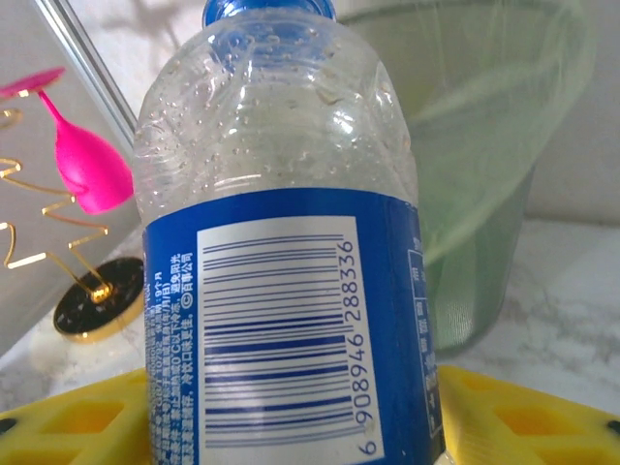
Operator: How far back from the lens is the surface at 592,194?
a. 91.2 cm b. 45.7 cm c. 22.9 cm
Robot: b
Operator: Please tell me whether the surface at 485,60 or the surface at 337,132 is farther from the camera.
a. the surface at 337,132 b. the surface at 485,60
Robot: b
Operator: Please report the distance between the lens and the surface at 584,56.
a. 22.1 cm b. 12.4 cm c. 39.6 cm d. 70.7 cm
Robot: a
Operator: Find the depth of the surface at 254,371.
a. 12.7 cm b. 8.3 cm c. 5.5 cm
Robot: c
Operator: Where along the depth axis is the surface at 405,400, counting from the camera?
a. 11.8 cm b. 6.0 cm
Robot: b
